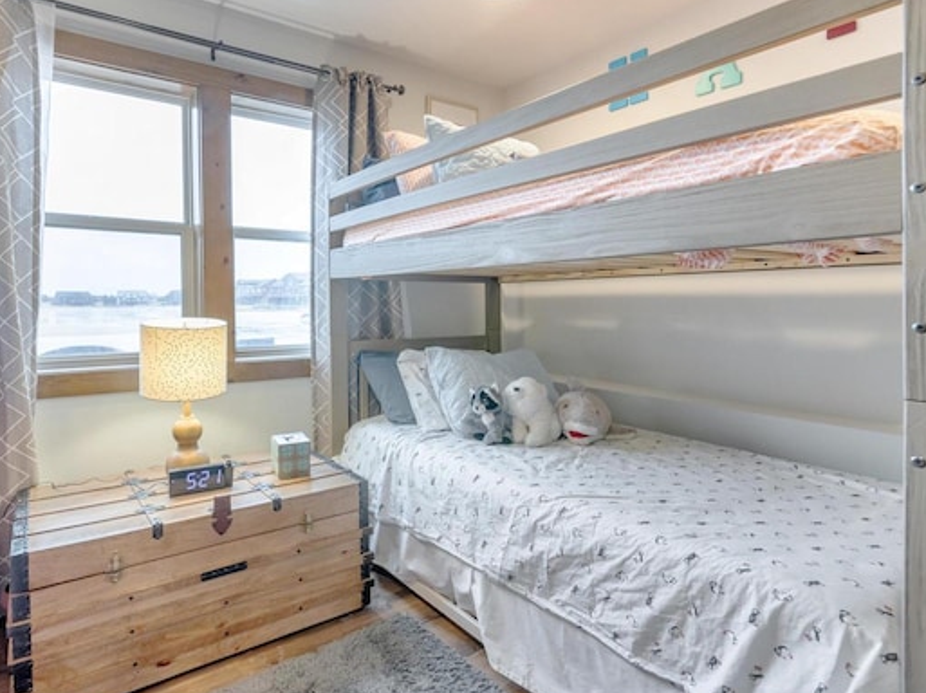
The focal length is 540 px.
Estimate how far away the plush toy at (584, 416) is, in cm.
203.3
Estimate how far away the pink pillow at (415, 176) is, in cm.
221.5
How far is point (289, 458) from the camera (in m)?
1.919
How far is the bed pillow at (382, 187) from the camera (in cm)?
233.2
